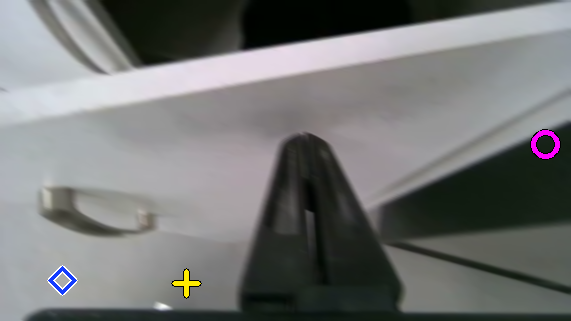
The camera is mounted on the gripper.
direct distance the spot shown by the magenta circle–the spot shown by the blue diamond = 123 centimetres.
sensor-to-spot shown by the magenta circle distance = 35 centimetres.
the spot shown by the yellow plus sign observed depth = 91 centimetres.
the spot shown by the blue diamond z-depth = 92 centimetres.
